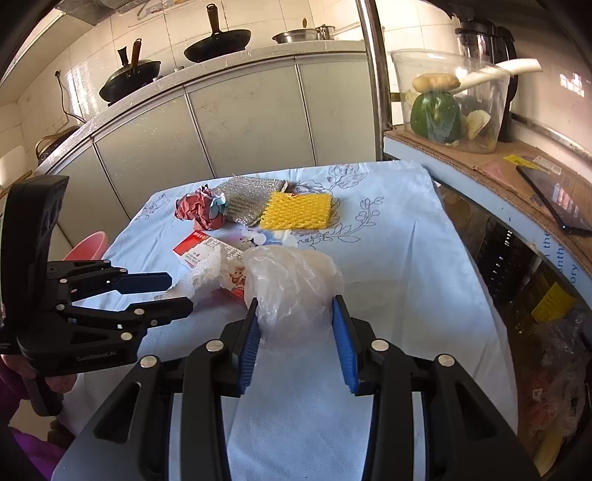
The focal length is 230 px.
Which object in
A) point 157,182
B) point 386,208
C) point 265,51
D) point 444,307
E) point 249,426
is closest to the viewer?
point 249,426

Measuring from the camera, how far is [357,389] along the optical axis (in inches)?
2.49

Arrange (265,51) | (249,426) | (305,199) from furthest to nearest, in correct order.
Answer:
1. (265,51)
2. (305,199)
3. (249,426)

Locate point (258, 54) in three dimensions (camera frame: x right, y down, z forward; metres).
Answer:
(-0.127, -0.628, 0.552)

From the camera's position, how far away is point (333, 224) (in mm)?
250

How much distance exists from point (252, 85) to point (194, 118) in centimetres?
22.5

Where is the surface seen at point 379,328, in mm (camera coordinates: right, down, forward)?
(59, 60, 147)

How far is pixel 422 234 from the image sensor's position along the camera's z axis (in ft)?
0.656

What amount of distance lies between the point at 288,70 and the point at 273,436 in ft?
2.938

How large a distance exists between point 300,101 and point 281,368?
0.833 meters

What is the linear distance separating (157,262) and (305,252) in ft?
0.751

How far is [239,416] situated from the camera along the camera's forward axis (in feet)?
0.376

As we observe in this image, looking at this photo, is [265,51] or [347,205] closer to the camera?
[347,205]

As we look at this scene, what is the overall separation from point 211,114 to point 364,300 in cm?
75.6

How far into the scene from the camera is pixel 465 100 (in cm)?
22.1

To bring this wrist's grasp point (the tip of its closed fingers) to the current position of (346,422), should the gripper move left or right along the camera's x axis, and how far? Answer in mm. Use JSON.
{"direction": "right", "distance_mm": 29}

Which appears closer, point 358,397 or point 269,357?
point 358,397

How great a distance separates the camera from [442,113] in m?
0.251

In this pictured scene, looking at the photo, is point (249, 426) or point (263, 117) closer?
point (249, 426)

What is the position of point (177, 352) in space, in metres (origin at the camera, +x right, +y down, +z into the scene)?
(-0.101, 0.091, 0.158)

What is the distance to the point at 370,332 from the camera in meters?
0.085

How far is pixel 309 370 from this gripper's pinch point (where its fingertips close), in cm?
4.8

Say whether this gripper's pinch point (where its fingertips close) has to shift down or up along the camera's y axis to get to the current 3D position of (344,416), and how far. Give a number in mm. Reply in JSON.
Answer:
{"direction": "down", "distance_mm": 66}

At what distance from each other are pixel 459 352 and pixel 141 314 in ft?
0.691

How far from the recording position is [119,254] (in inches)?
11.49

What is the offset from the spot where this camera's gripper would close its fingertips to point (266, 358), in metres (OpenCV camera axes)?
(-0.022, 0.045, 0.018)

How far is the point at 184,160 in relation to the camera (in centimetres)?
69.9
